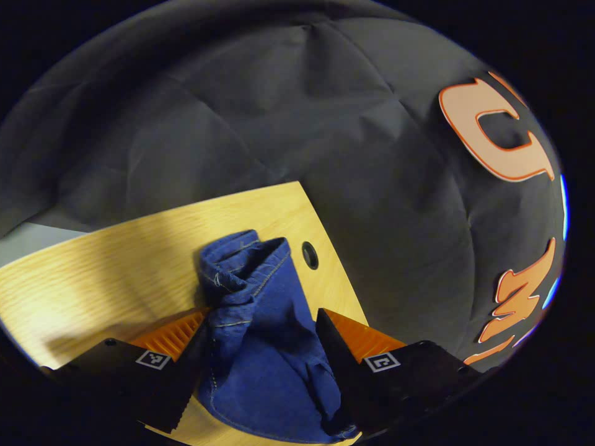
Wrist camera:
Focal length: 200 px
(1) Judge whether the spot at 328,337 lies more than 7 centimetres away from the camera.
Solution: yes
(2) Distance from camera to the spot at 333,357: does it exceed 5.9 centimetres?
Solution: yes
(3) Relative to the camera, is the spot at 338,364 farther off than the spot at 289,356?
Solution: no
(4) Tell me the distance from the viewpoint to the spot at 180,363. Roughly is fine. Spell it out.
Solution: six centimetres
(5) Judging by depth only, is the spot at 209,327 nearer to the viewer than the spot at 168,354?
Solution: no
